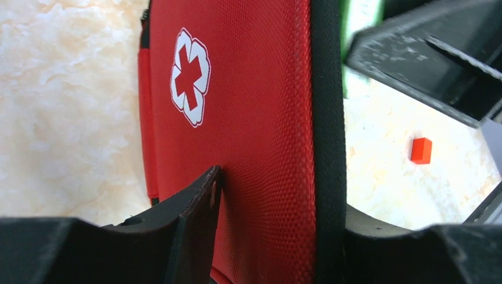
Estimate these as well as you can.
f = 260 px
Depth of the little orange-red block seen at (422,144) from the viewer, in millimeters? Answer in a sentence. The little orange-red block seen at (422,144) appears at a camera distance of 528 mm.
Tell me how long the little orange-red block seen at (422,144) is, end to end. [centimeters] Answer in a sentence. In real life, the little orange-red block seen at (422,144) is about 5.6 cm long.
